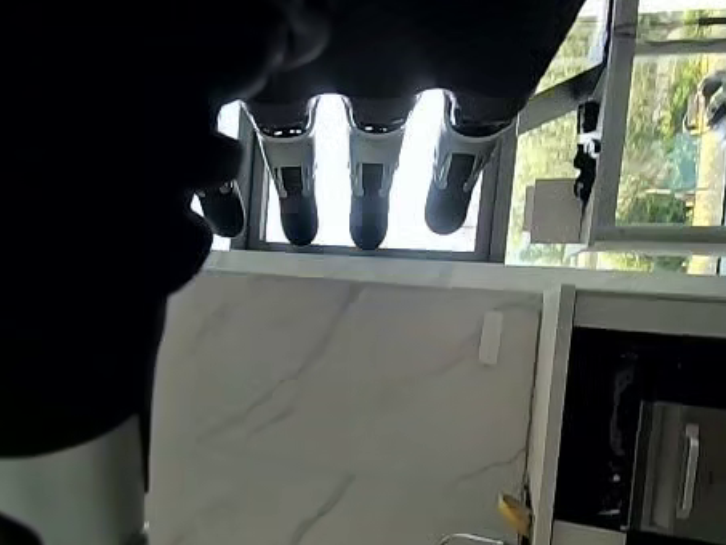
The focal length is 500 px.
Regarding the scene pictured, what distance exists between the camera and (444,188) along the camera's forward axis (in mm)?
165

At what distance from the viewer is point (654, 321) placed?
138.1 cm

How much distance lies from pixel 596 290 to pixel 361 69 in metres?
1.483

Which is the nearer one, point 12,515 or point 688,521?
point 12,515

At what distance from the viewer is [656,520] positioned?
1072mm

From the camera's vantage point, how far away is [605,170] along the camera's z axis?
1.385 metres

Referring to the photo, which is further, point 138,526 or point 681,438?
point 681,438

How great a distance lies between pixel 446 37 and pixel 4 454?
7.3cm

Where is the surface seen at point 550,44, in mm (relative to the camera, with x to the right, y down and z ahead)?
(28, -34, 80)

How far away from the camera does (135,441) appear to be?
59mm

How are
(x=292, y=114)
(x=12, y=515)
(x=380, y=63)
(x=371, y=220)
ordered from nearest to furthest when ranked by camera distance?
(x=12, y=515)
(x=380, y=63)
(x=292, y=114)
(x=371, y=220)

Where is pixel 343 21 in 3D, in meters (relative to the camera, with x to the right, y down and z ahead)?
(-0.003, -0.032, 0.066)

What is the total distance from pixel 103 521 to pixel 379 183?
118 millimetres

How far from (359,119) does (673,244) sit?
149.1 centimetres

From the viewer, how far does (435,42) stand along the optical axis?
0.071 metres

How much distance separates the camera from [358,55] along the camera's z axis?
7.3 centimetres

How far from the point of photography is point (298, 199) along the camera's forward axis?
0.511 feet

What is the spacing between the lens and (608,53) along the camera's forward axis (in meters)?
1.408

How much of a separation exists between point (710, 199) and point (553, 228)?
2.929ft

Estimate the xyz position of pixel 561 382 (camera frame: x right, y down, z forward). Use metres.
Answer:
(0.531, 0.298, 1.385)

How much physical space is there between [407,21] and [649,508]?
4.203 ft

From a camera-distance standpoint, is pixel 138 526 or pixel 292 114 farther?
pixel 292 114

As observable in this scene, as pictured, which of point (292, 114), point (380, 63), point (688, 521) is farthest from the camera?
point (688, 521)
